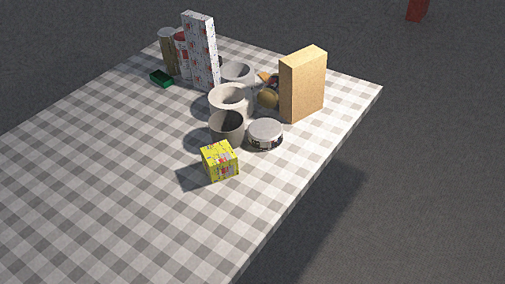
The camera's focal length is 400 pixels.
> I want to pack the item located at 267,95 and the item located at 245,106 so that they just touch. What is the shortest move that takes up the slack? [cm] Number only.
1.1
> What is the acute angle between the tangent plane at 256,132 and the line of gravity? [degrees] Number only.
89
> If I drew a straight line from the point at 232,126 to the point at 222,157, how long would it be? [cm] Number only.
15.7
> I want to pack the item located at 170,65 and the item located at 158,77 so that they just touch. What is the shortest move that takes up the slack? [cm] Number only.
1.3
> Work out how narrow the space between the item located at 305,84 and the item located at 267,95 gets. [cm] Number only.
1.8
